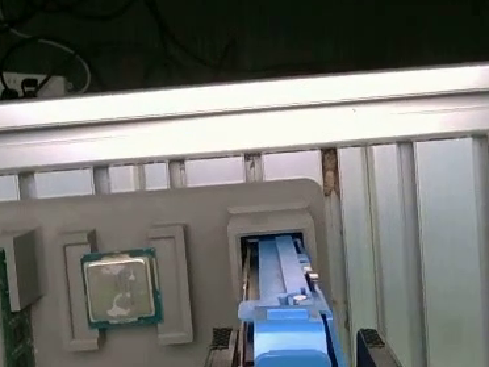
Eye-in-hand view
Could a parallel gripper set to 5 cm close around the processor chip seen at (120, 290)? Yep.
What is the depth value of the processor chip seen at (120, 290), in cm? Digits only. 25.3
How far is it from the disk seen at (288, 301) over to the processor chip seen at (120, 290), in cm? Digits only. 13.6
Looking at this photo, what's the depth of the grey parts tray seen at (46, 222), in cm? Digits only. 26.2
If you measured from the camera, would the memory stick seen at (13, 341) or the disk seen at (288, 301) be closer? disk
